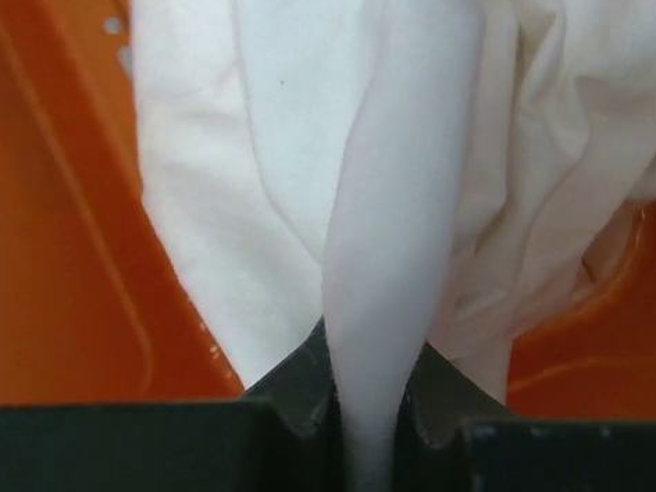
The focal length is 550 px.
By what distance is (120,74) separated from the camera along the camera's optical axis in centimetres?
30.5

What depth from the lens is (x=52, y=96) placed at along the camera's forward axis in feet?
0.93

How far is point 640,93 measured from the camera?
151mm

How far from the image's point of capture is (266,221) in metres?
0.16

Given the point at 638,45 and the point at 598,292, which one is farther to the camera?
the point at 598,292

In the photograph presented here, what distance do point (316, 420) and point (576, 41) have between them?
0.13 metres

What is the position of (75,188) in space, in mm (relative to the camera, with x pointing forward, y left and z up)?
(270, 119, 27)

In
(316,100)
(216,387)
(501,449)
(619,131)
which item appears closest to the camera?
(501,449)

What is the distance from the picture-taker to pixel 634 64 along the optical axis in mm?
146

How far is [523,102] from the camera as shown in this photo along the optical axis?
0.14 metres

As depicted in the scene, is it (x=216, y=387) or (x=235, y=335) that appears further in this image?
(x=216, y=387)

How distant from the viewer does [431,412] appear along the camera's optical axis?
76 millimetres

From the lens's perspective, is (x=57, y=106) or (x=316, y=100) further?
(x=57, y=106)

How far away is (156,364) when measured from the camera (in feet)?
0.84

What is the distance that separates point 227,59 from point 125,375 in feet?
0.47

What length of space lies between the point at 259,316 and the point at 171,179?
53 millimetres

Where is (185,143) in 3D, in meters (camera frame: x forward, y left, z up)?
(0.175, 0.044, 0.032)

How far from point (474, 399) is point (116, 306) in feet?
0.69

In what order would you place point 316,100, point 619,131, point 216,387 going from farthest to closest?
point 216,387
point 619,131
point 316,100

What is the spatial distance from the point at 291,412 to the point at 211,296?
9.7 centimetres

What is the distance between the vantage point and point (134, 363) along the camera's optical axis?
0.25 meters

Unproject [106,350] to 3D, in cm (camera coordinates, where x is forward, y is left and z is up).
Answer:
(23.8, 9.3, -4.4)

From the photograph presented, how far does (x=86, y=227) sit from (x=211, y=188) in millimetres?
122
